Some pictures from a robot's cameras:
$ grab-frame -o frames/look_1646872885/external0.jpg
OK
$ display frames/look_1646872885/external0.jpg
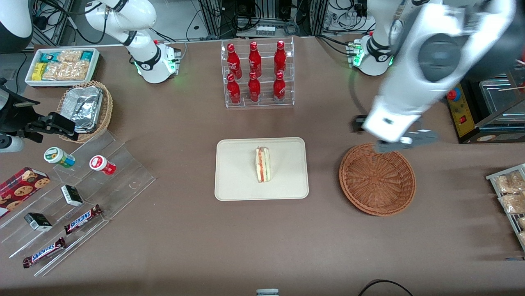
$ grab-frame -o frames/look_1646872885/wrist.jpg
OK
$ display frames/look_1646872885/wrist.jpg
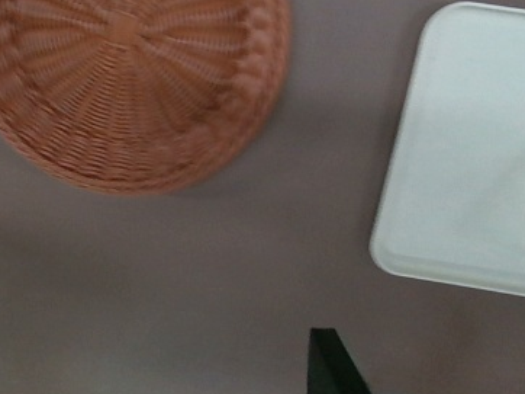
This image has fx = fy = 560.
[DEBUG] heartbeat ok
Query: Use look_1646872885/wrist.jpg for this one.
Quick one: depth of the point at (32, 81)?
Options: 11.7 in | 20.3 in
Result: 20.3 in
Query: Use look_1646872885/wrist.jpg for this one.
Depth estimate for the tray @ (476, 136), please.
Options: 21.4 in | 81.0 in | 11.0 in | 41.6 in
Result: 21.4 in
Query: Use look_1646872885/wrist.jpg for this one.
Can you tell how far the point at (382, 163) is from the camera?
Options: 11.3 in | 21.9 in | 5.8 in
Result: 21.9 in
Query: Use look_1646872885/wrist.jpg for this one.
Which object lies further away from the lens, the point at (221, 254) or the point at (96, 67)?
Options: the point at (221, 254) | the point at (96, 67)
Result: the point at (221, 254)
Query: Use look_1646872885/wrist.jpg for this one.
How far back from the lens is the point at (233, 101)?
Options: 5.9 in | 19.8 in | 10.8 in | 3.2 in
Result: 19.8 in
